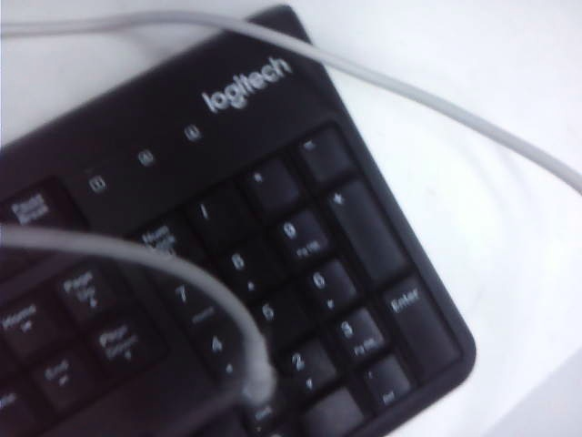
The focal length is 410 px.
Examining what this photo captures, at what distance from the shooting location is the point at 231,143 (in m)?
0.126

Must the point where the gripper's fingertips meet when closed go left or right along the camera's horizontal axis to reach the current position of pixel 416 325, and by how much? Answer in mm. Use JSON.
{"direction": "right", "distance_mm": 48}

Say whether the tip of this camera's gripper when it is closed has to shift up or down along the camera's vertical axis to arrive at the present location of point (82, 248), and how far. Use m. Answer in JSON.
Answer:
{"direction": "up", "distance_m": 0.029}

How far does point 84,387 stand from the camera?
12.2 centimetres

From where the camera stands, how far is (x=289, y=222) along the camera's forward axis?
0.129 meters

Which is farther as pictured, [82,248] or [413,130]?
[413,130]

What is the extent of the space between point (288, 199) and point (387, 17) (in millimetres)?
78

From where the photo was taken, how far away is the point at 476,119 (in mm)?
156

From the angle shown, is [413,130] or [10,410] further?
[413,130]

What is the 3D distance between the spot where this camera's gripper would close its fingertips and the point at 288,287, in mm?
39

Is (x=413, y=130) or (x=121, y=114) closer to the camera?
(x=121, y=114)

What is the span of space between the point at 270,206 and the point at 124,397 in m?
0.073

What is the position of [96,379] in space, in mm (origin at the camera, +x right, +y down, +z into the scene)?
(-60, 47, 123)

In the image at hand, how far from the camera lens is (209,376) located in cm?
12.8

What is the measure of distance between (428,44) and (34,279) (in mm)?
152

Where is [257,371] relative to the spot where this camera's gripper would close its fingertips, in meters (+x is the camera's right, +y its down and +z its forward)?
(-0.004, 0.010, 0.034)

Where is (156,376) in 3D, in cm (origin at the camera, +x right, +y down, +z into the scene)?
(-4.3, 4.8, 12.7)

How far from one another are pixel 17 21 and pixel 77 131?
0.049 m

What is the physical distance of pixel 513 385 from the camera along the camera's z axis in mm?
164

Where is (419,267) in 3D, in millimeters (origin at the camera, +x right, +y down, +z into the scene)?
(40, 16, 137)

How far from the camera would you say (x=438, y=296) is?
0.454 ft

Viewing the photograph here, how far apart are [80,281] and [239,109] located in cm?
6.9

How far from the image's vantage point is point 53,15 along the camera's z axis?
13.4 centimetres

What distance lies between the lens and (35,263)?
0.393 feet

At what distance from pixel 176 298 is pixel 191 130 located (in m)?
0.051
